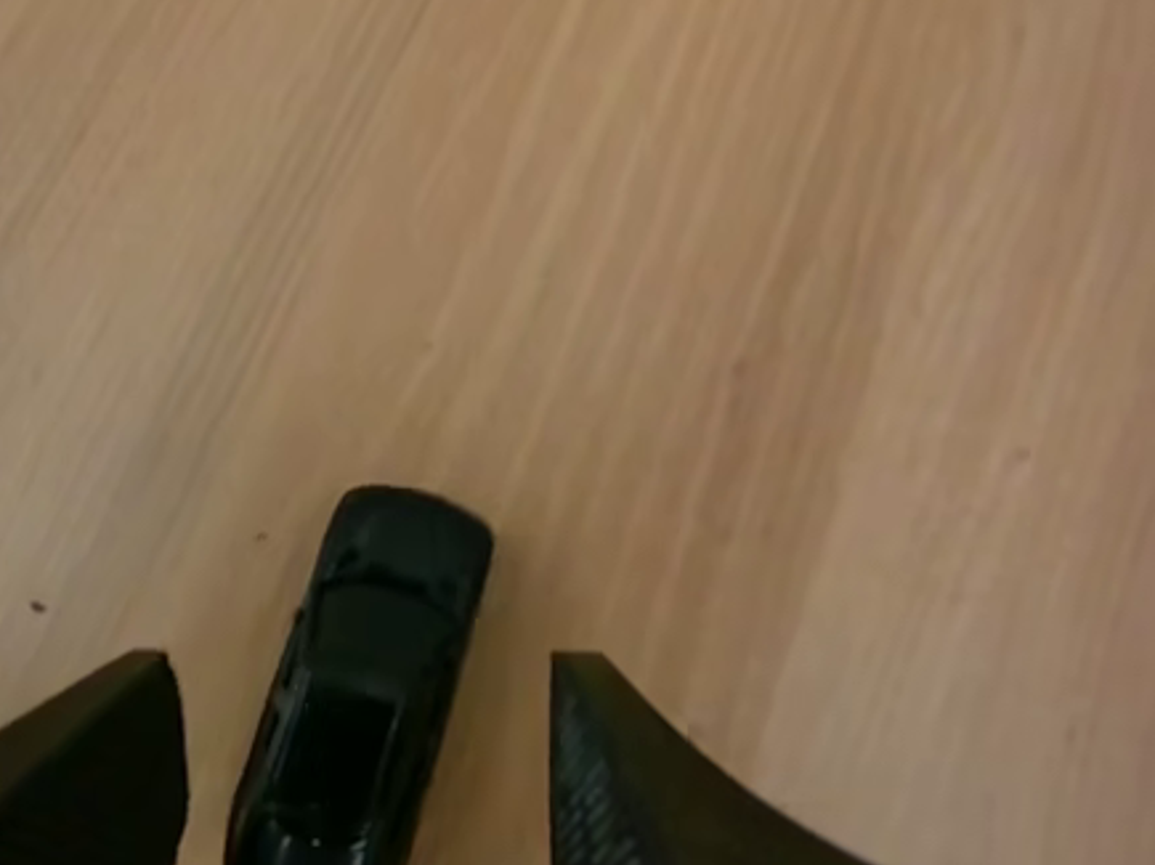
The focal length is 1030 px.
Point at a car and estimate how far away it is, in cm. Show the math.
Position in the image: (335, 776)
Endpoints: (271, 685), (442, 734)
Span in pixels = √((442 − 271)² + (734 − 685)²) = 178 px
Actual span ≈ 2.7 cm
Distance from the camera = focal length × actual span ÷ span in pixels = 1030 × 2.7 ÷ 178 = 15.6 cm
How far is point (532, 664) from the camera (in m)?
0.176
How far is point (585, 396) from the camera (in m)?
0.188
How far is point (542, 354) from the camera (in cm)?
19.0
